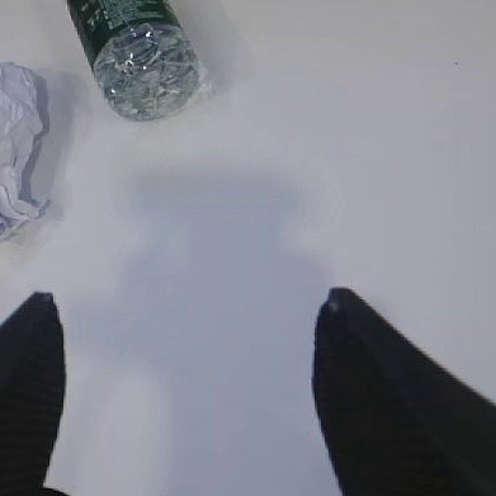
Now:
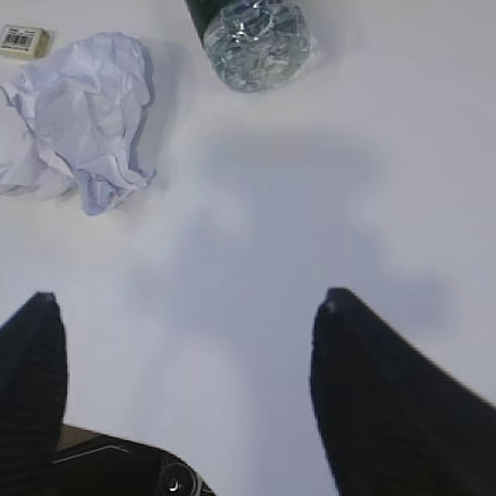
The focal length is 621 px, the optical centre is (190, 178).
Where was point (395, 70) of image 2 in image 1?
[280, 99]
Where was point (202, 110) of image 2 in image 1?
[96, 140]
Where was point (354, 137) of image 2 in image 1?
[244, 163]
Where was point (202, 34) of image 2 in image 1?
[92, 64]
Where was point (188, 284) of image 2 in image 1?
[82, 316]
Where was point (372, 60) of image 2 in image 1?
[259, 89]
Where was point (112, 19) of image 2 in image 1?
[5, 49]
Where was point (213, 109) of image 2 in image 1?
[108, 138]
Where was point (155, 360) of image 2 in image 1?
hidden
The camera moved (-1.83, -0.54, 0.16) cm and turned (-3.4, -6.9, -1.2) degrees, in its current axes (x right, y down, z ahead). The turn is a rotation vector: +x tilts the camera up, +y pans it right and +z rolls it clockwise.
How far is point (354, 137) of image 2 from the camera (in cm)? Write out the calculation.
In image 1: (244, 163)
Lens distortion: small
Corrected for the turn = (244, 163) rotated by (3.4, 6.9, 1.2) degrees = (322, 127)
Shift in x = 322 - 354 = -32 px
Pixels from centre = 322 - 190 = 132 px
Depth = (focal length * move right - pixels from centre * move ahead) / shift = (621 * (-1.83) - 132 * 0.16) / (-32) = (-1136.43 - 21.12) / (-32) = -1157.55 / (-32) = 36.2 cm
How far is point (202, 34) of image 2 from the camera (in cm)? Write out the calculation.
In image 1: (92, 64)
Lens distortion: small
Corrected for the turn = (92, 64) rotated by (3.4, 6.9, 1.2) degrees = (170, 26)
Shift in x = 170 - 202 = -32 px
Pixels from centre = 170 - 190 = -20 px
Depth = (focal length * move right - pixels from centre * move ahead) / shift = (621 * (-1.83) - (-20) * 0.16) / (-32) = (-1136.43 - (-3.2)) / (-32) = -1133.23 / (-32) = 35.4 cm
